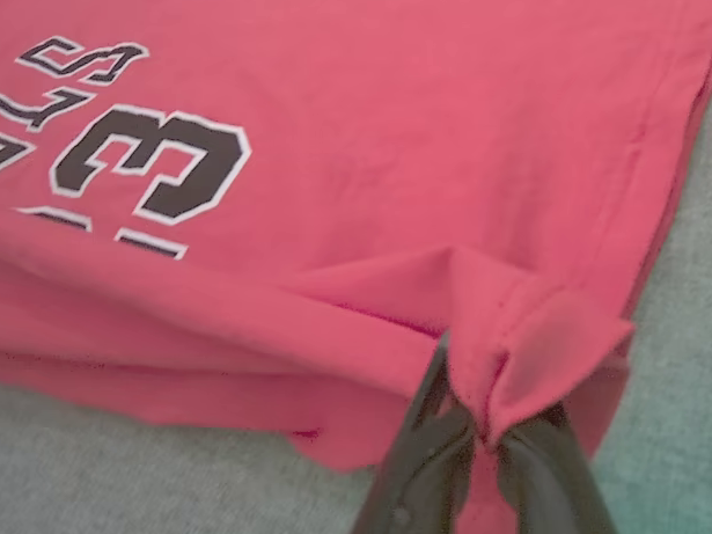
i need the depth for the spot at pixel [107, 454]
approx. 6.8 inches
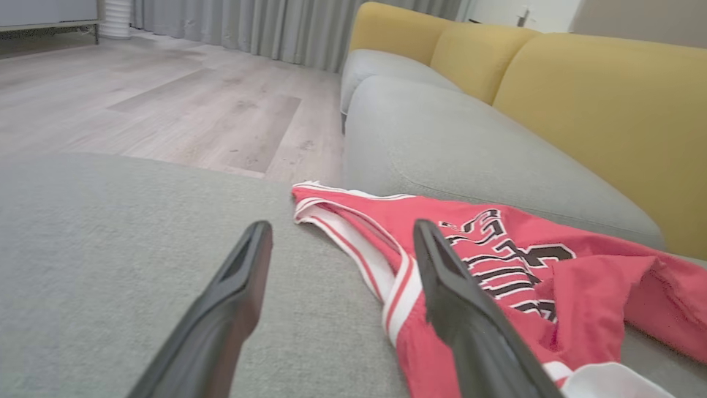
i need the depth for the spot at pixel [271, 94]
approx. 86.8 inches
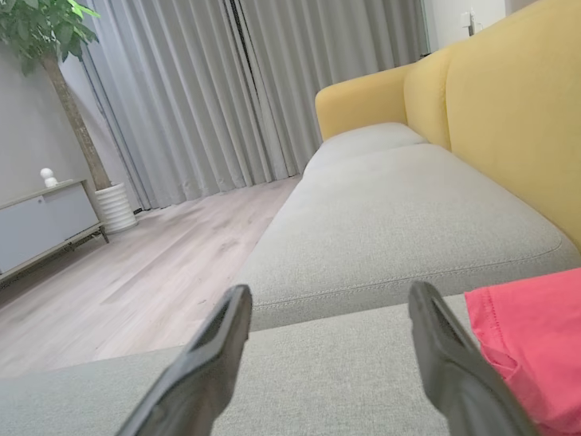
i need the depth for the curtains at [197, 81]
approx. 145.4 inches
